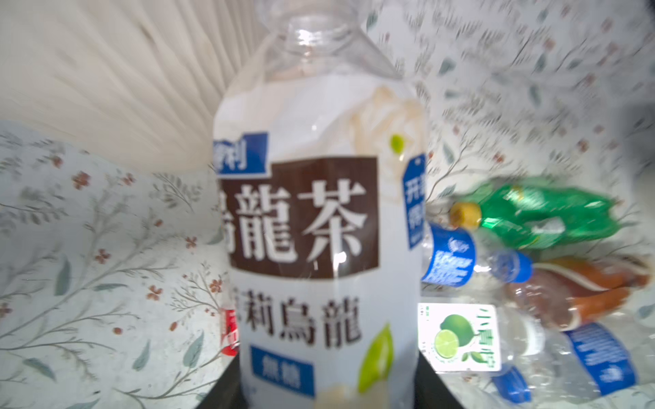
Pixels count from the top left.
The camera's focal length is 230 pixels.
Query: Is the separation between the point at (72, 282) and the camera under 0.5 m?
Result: yep
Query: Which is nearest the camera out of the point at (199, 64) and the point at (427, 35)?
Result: the point at (199, 64)
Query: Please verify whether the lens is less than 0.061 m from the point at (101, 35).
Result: nope
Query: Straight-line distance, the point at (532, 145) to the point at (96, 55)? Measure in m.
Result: 0.421 m
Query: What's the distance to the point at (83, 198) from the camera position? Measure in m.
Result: 0.234 m
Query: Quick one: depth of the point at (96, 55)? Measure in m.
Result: 0.106 m
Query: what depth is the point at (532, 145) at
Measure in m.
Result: 0.300 m
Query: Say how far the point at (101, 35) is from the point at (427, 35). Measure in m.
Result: 0.352 m
